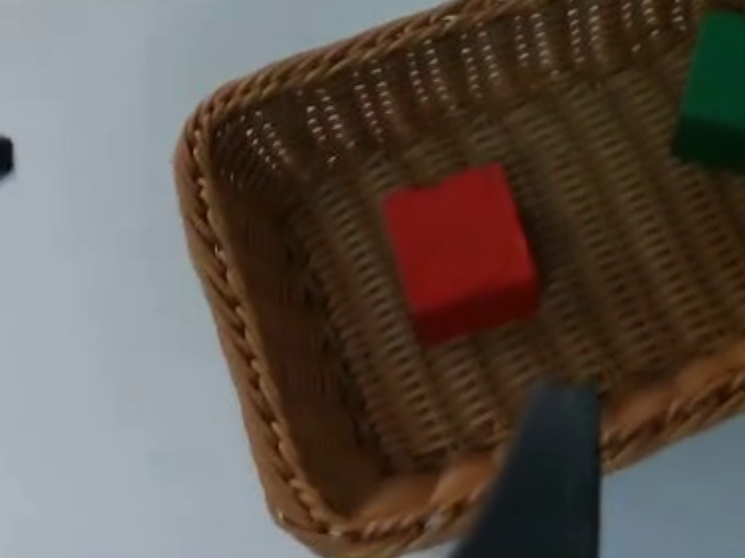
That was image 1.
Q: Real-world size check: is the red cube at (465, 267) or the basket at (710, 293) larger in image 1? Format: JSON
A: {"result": "basket"}
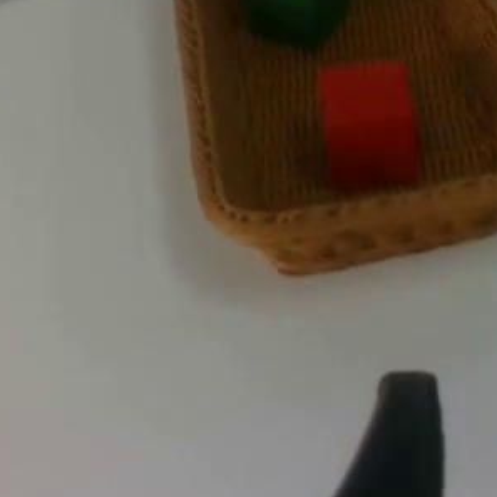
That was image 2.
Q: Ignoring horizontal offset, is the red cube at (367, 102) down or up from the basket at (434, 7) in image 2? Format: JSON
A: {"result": "down"}
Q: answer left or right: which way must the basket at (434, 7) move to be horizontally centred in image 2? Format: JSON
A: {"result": "left"}
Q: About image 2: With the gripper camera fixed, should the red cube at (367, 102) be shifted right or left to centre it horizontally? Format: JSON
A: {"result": "left"}
